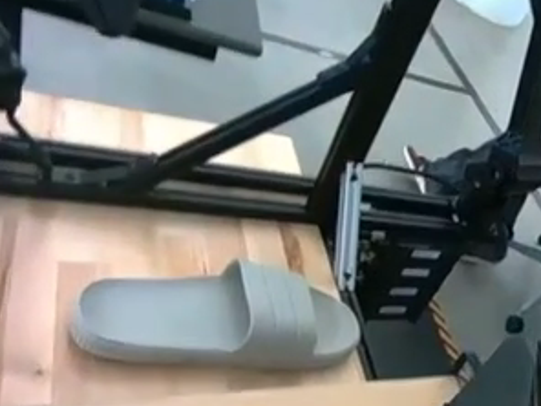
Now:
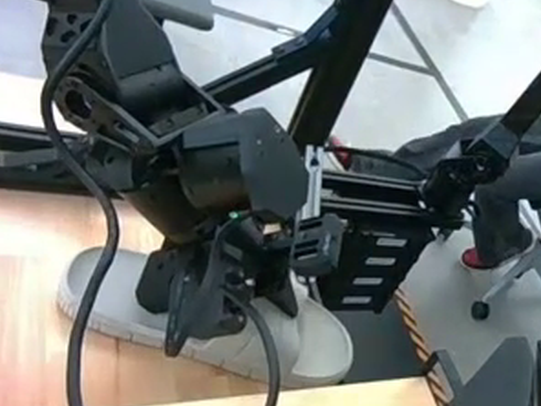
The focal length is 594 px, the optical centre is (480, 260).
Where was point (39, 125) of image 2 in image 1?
[108, 146]
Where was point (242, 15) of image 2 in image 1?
[287, 40]
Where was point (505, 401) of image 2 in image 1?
on the gripper
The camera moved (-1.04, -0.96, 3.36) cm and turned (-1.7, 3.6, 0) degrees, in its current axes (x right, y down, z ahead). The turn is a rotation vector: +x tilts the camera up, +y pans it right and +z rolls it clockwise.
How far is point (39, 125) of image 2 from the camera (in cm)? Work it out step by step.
In image 1: (108, 146)
Lens distortion: too large to triangulate
Depth by eye ≈ 61.2 cm
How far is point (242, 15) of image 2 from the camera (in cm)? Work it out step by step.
In image 1: (287, 40)
Lens distortion: small
Without the rotation = (287, 40) rotated by (1.7, -3.6, 0) degrees = (242, 14)
Disparity in y = 14 - 15 = -1 px, too small to triangulate
Depth by eye ≈ 255.6 cm
